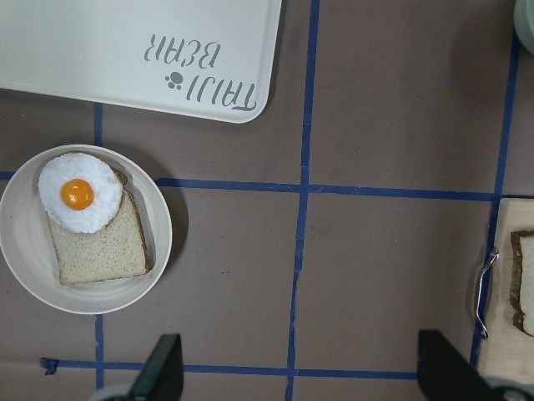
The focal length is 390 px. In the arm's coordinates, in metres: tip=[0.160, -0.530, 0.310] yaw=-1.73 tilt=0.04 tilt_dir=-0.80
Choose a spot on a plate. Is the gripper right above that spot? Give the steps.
Plate: pixel (26, 259)
Going straight down, the gripper lands at: (273, 227)
Offset right in the picture ≈ -0.293 m
Offset up in the picture ≈ -0.029 m
Picture right, in the arm's axes = (cos(yaw), sin(yaw)) = (cos(-1.73), sin(-1.73)) = (-0.159, -0.987)
Picture up, in the arm's axes = (-sin(yaw), cos(yaw)) = (0.987, -0.159)
Move = offset right × picture right + offset up × picture up = -0.293 × (-0.159, -0.987) + (-0.029) × (0.987, -0.159) = (0.018, 0.294) m
Goal = tip + move = (0.160, -0.530) + (0.018, 0.294) = (0.178, -0.236) m
Distance to move = √(0.018² + 0.294²) = 0.295 m
Lined up (within 0.02 m)? 0.295 ≥ 0.02, so no
